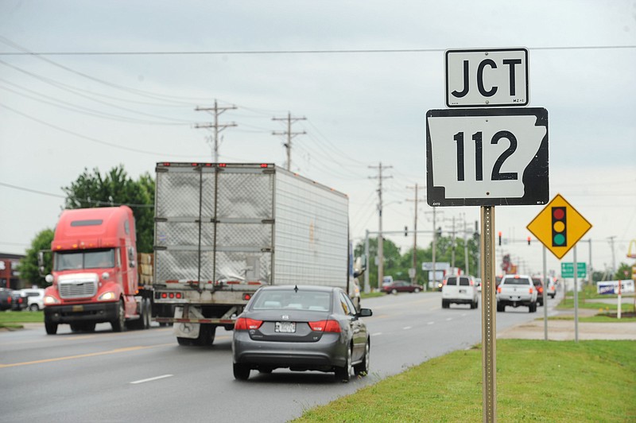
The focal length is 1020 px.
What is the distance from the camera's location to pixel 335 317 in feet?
52.4

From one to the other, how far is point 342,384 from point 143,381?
314cm

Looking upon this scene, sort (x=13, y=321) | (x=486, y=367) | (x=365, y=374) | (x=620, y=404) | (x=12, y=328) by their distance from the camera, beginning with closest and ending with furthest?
(x=486, y=367) < (x=620, y=404) < (x=365, y=374) < (x=12, y=328) < (x=13, y=321)

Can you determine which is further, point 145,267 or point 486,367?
point 145,267

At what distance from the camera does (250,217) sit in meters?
23.3

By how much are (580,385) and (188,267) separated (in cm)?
1081

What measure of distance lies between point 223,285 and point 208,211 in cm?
173

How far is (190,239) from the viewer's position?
2356 centimetres

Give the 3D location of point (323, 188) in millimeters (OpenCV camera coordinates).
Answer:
(145, -657, 28641)

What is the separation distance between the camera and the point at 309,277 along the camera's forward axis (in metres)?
27.1

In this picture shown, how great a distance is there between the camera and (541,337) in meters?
29.0

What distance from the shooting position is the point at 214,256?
76.8 ft

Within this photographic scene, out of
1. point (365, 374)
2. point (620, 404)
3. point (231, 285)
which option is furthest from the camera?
point (231, 285)

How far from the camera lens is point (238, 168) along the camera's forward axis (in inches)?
921

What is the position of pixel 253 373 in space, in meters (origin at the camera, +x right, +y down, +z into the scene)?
(-1.13, 2.82, 17.81)

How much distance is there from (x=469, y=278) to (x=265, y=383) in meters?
44.9

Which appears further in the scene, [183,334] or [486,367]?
[183,334]

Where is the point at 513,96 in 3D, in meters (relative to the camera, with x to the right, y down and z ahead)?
(1.27, -0.74, 6.62)

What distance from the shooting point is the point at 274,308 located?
1628 centimetres

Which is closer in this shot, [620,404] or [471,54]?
[471,54]

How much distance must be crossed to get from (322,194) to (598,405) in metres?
15.9

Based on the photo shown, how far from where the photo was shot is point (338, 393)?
14359 millimetres

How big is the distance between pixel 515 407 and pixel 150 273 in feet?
85.0
